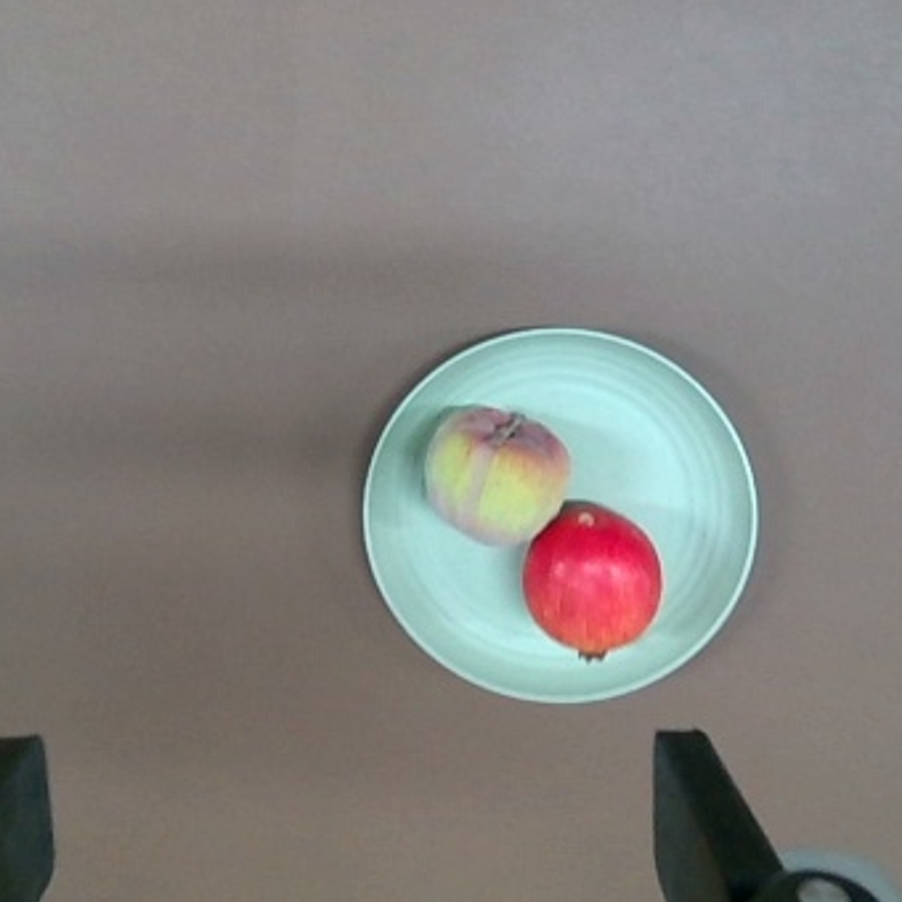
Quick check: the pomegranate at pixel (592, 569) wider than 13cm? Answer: No.
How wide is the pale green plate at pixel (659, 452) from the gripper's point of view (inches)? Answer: It's about 8.8in across.
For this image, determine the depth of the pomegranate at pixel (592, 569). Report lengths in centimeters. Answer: Estimated at 54.7cm.
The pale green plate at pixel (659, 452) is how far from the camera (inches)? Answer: Somewhere near 23.4in.
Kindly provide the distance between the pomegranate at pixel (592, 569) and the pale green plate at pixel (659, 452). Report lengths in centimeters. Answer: It comes to 8.8cm.
